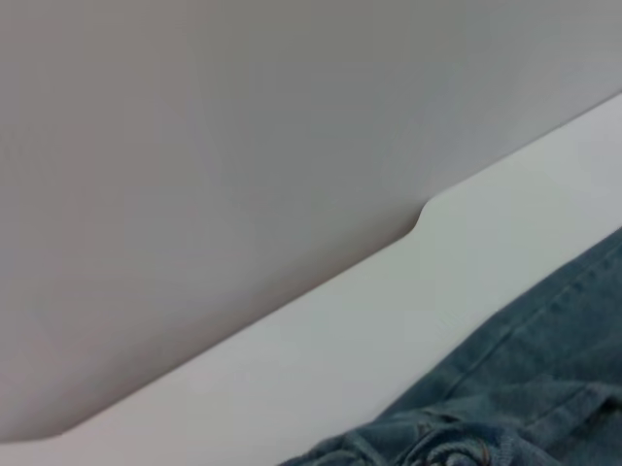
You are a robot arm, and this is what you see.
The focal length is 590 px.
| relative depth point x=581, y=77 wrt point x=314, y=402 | 8.0 in |
